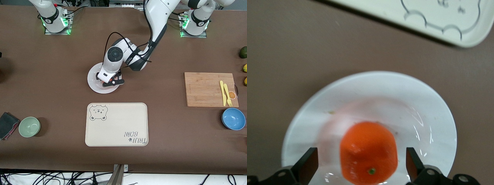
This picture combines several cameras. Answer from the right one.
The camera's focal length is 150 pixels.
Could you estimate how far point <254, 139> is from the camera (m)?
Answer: The depth is 0.194 m.
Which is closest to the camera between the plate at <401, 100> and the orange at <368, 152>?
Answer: I'd say the orange.
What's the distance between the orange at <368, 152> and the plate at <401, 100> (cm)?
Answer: They're about 7.6 cm apart.
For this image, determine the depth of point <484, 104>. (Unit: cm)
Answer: The depth is 24.2 cm.
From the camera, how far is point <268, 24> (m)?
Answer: Depth: 0.166 m.
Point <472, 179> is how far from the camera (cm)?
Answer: That's 9.4 cm.
